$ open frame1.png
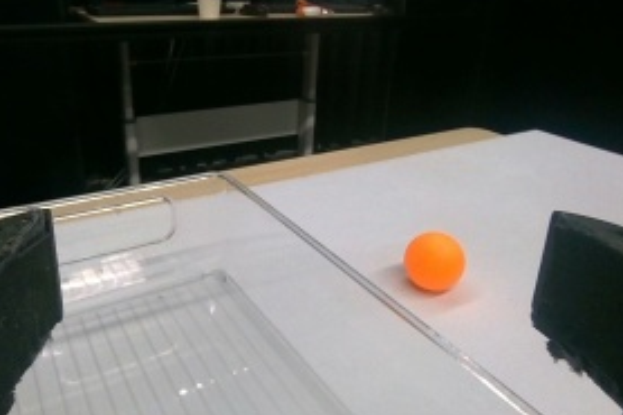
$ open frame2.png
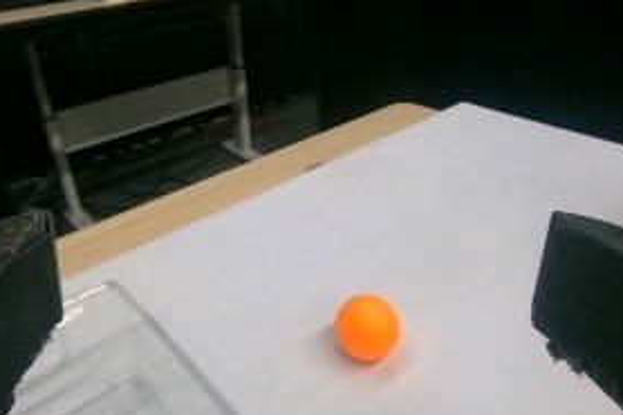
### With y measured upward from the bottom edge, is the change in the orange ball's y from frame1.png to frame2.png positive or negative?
negative

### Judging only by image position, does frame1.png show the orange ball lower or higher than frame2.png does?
higher

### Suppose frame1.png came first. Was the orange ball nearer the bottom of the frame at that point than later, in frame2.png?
no

